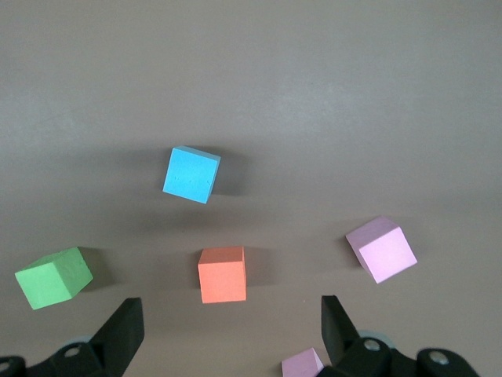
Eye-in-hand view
Does a 3.3 cm opening suffice to grasp the orange foam cube across its width? Answer yes or no.

no

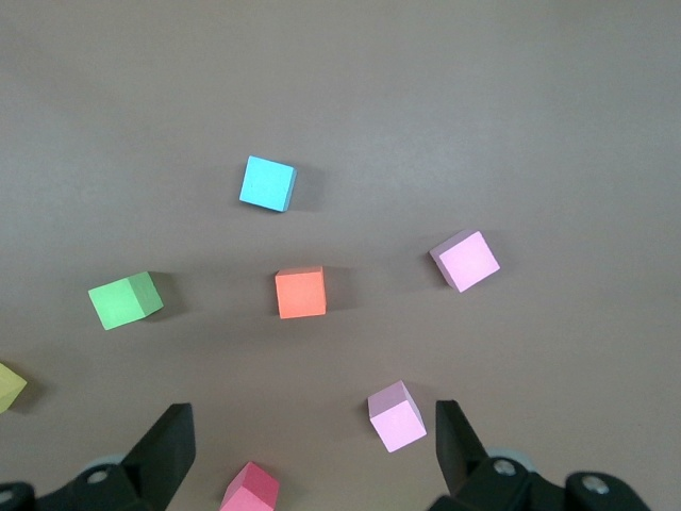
Does a 11 cm opening suffice to grasp the pink block at <397, 415> across its width? Answer yes or no.

yes

